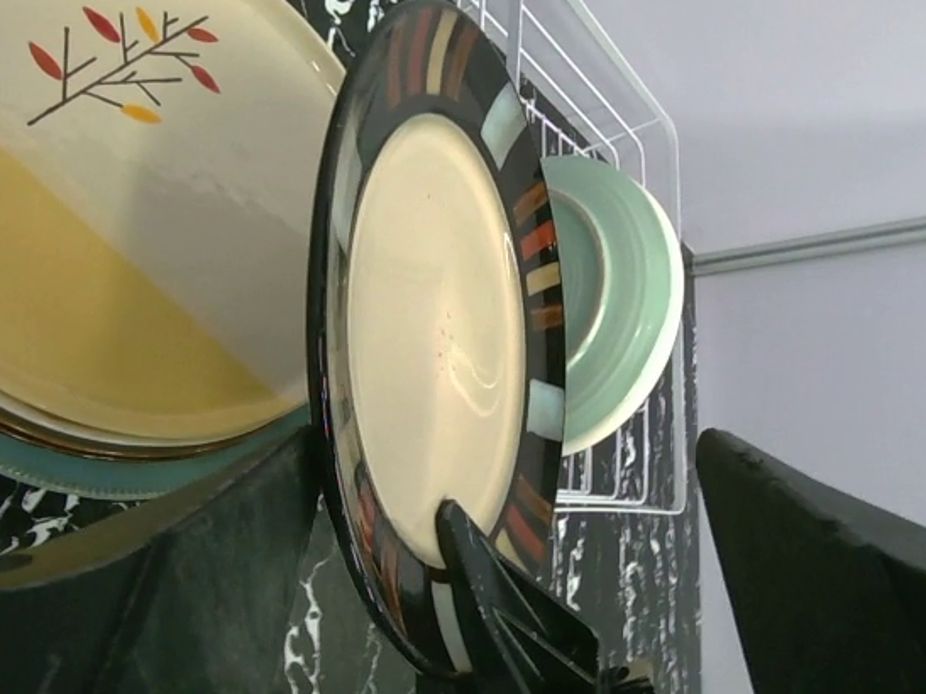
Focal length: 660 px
[request] Is the strip of image to the left of the leaf motif at pixel x=43, y=60 wider than the strip to its right?
[reply] No.
[request] If air were blown at the leaf motif at pixel x=43, y=60 from the photo's middle outward, which way would the leaf motif at pixel x=43, y=60 be pushed, right or left?
[reply] Left.
[request] If this photo were flipped top-to-bottom, on which side of centre would the pale green plate at pixel x=623, y=271 be: right or left?
[reply] Right.
